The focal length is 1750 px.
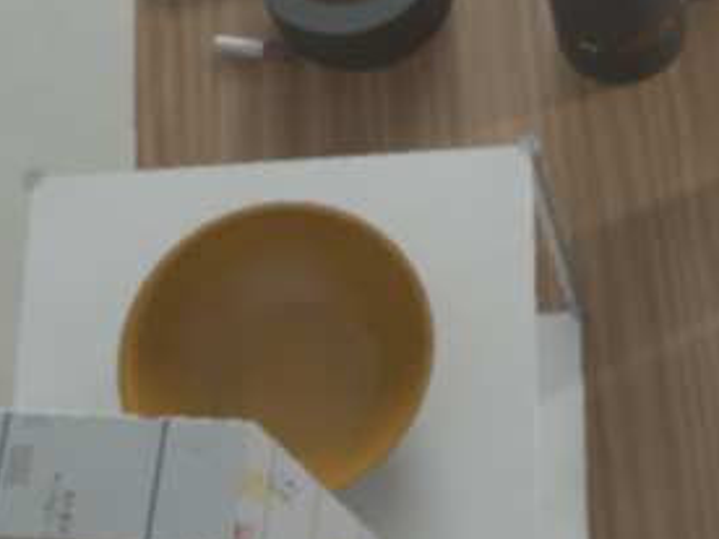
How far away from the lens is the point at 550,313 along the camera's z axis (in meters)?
0.94

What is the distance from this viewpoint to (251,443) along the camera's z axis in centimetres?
51.8

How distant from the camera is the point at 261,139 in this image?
40.02 inches

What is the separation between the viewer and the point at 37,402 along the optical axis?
0.73 m
